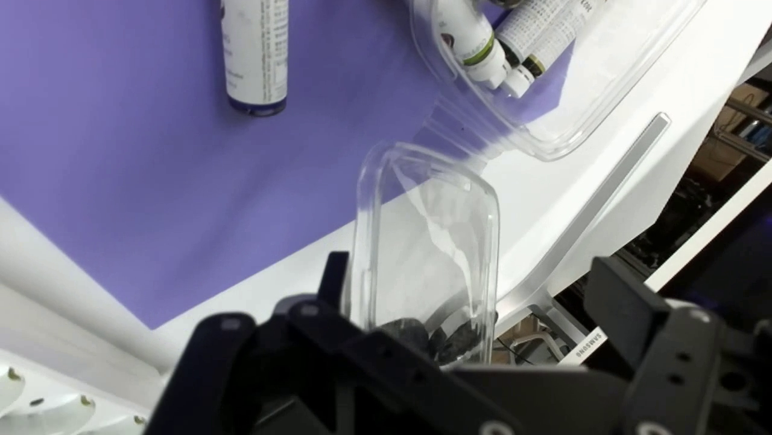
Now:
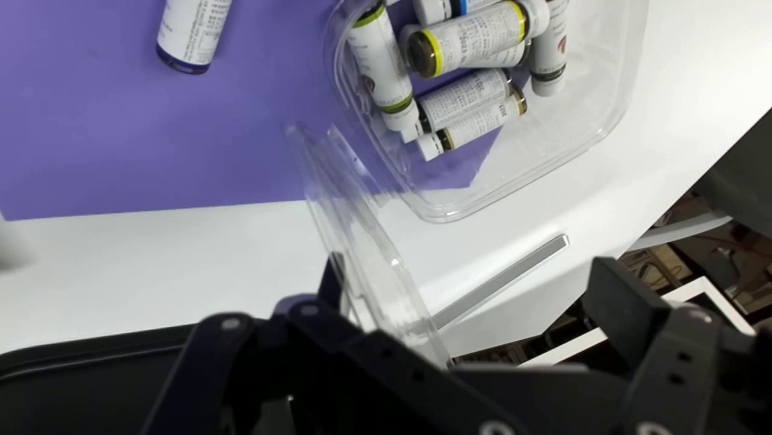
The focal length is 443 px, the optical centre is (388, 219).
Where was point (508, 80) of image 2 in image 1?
out of view
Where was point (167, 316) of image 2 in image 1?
hidden
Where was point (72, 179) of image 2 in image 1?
[196, 263]
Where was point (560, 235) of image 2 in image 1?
[658, 114]
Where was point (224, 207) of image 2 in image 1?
[333, 230]
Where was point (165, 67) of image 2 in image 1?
[245, 118]
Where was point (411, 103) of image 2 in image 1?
[494, 42]
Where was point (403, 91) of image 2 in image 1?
[486, 32]
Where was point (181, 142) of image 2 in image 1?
[278, 186]
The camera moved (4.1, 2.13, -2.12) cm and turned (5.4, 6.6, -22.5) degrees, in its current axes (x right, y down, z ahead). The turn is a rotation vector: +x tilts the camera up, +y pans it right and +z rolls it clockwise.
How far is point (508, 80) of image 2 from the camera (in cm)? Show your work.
In image 1: out of view, so can't triangulate
Estimated depth ≈ 27.5 cm
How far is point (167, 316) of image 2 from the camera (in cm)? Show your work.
In image 1: hidden, so can't triangulate
Estimated depth ≈ 38.7 cm
